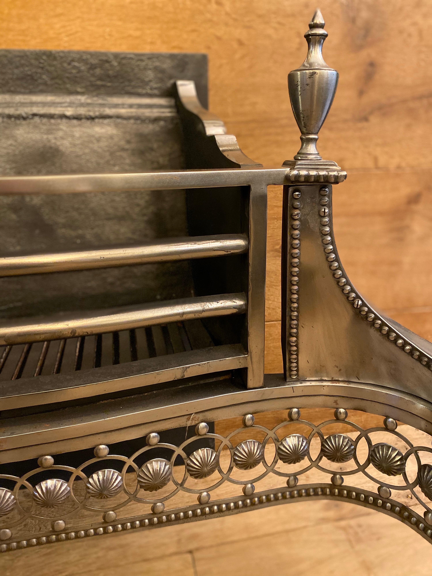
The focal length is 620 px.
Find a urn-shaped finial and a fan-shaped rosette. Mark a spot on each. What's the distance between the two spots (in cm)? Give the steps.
Urn-shaped finial: pixel (312, 90), depth ≈ 50.6 cm
Fan-shaped rosette: pixel (51, 493), depth ≈ 51.9 cm
Offset in the image plane ≈ 39.5 cm
Depth offset = 51.9 - 50.6 = 1.3 cm
Straight-line distance = √(offset in the image plane² + depth offset²) = √(39.5² + 1.3²) = 39.5 cm
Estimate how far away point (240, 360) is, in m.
0.54
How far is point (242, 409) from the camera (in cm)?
55.0
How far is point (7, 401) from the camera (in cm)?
48.6
